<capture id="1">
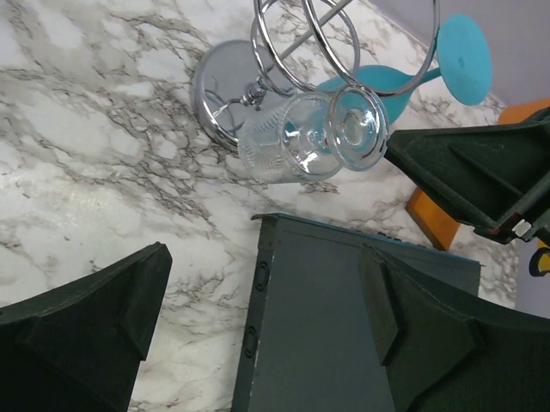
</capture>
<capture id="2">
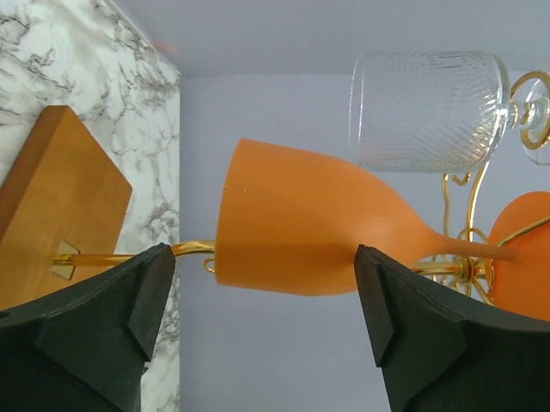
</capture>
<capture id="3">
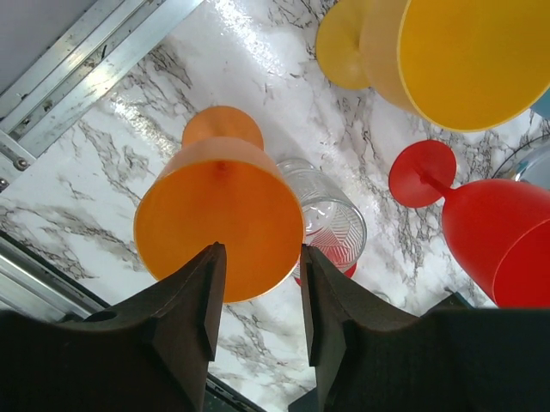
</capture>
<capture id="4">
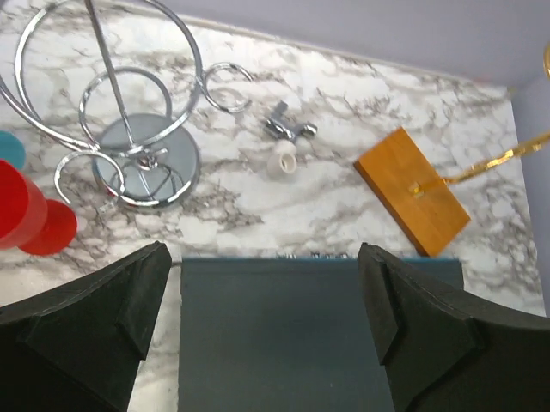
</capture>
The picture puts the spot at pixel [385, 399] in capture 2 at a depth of 22.6 in.
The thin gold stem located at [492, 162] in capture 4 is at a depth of 17.3 in.
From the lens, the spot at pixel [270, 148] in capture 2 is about 6.5 in away.
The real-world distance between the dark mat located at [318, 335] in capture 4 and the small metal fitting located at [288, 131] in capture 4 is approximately 12.3 in.
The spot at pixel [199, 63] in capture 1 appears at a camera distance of 15.7 in.
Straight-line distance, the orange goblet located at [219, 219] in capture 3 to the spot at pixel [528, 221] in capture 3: 7.3 in.
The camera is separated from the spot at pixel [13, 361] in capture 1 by 2.5 in.
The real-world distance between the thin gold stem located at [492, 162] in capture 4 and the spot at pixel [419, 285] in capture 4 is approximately 16.9 in.
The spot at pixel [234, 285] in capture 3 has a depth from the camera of 7.3 in.
